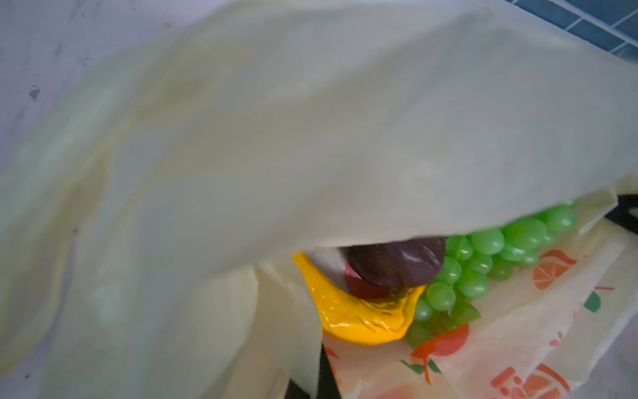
I want to know how far the spot at pixel (x=33, y=374) is from the camera.

Roughly 10.8 centimeters

How far does the camera sit from the spot at pixel (x=110, y=15)?

Roughly 15.9 centimeters

what depth is the spot at pixel (x=566, y=242) at

Roughly 17.8 centimeters

How far away from the viewer does the spot at pixel (x=101, y=16) sit?

Roughly 15.7 centimeters

Range to the spot at pixel (x=535, y=40)?

Roughly 35.2 centimeters

What's the depth to the spot at pixel (x=404, y=255)?

Roughly 15.0 centimeters

camera to the spot at pixel (x=382, y=334) distance pls

Roughly 13.6 centimeters

I'm wondering how far the spot at pixel (x=101, y=16) is from the spot at pixel (x=110, y=15).

Roughly 0.5 centimeters

